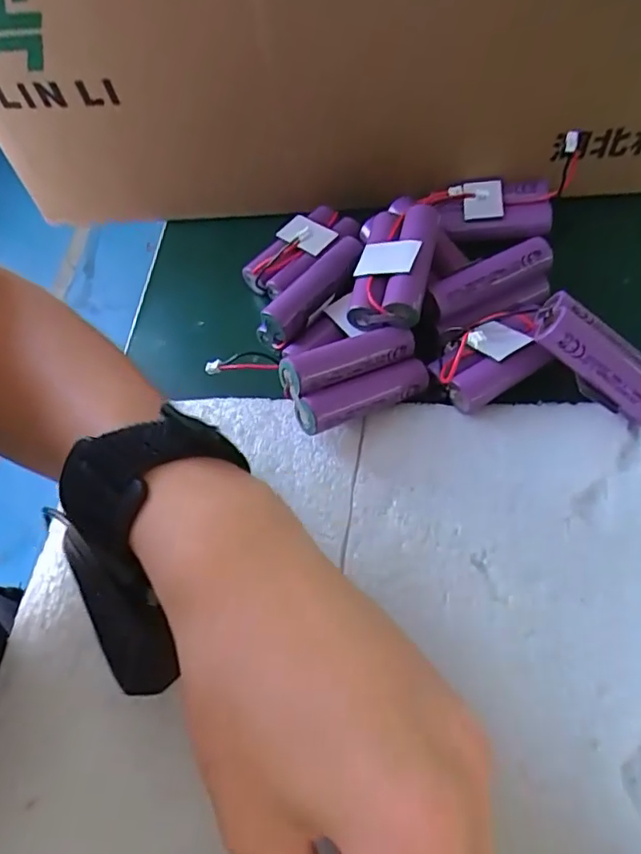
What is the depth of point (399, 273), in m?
0.275
